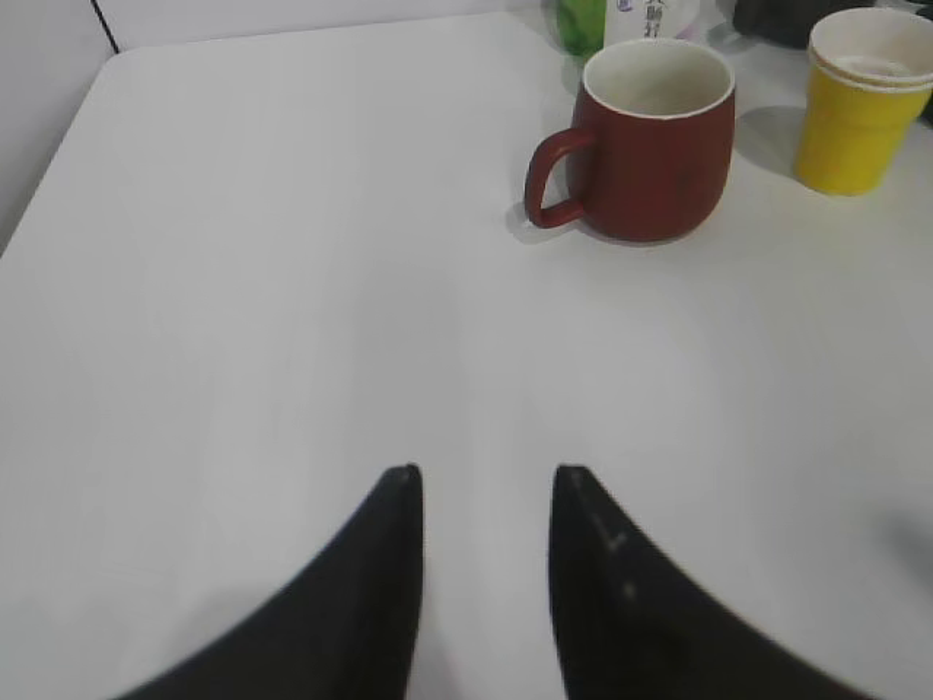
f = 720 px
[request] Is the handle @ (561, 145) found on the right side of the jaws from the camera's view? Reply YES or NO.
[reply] YES
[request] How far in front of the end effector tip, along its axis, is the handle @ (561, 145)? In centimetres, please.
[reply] 27.0
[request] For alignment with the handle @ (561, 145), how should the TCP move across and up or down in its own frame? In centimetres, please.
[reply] 4.3 right / 3.1 up
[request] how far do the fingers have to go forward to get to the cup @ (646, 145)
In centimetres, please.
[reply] 26.2
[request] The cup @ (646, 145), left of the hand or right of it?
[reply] right
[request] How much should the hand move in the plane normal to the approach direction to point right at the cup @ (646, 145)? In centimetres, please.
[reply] 8.3 right / 3.2 up
